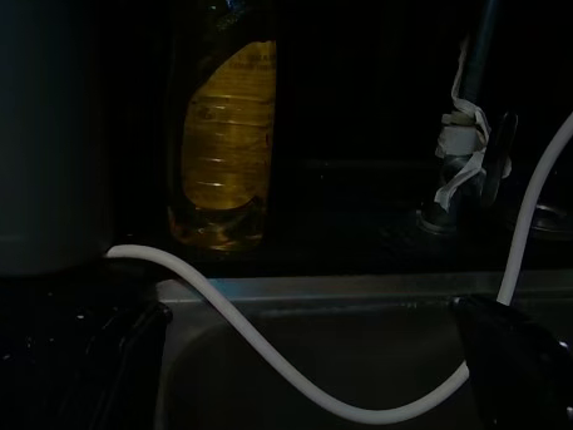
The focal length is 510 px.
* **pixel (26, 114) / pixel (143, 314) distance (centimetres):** 26.8
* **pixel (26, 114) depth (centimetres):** 30.9
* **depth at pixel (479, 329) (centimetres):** 9.5
